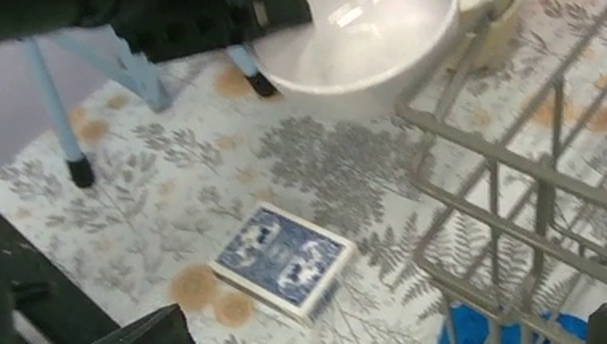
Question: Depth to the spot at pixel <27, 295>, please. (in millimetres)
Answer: 516mm

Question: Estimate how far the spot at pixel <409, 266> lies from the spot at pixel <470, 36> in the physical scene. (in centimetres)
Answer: 17.5cm

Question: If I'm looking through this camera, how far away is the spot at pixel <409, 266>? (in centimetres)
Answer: 47.6cm

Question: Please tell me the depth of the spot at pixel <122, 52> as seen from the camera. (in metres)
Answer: 0.617m

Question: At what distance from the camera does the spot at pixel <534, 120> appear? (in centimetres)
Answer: 52.9cm

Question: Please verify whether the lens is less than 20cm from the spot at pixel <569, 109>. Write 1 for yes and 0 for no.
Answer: 0

